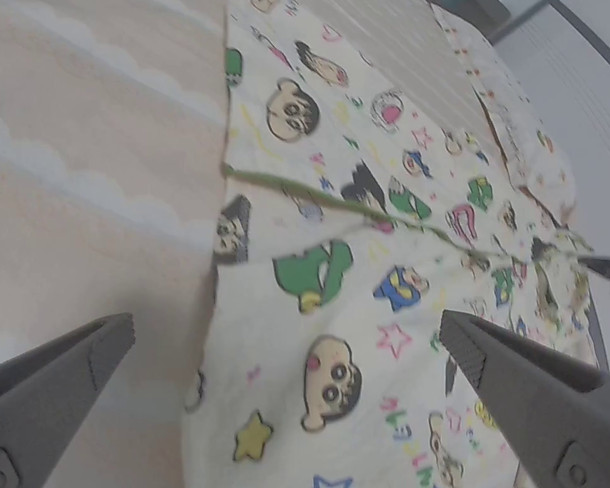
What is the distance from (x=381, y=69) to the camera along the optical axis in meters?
0.373

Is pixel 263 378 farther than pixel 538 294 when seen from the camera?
No

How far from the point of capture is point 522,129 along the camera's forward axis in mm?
623

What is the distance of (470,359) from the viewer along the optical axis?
0.277ft

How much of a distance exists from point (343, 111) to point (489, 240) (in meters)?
0.243

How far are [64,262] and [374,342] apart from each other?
164mm

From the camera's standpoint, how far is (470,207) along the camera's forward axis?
35.7 cm

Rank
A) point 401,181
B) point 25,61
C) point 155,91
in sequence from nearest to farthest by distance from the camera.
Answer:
1. point 25,61
2. point 155,91
3. point 401,181

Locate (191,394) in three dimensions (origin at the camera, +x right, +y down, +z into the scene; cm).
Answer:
(-4.4, 6.2, 12.5)

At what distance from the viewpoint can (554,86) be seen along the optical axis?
895 millimetres

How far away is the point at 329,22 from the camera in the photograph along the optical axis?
0.330m

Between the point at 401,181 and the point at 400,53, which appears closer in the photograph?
the point at 401,181

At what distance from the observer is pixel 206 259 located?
5.90 inches

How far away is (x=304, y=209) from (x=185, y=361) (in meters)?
0.111

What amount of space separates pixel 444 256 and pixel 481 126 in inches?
19.50

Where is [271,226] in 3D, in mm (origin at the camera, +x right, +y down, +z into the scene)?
(-19, -9, 180)

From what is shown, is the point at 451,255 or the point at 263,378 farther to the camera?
the point at 451,255

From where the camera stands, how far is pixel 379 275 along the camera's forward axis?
0.699 feet

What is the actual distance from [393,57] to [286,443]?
1.625 feet

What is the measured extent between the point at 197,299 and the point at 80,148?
86 millimetres

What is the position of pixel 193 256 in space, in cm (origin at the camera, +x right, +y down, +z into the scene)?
(-5.1, 0.7, 14.6)

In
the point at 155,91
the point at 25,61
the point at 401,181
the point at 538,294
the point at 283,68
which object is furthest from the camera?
the point at 538,294

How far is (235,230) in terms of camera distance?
164 mm
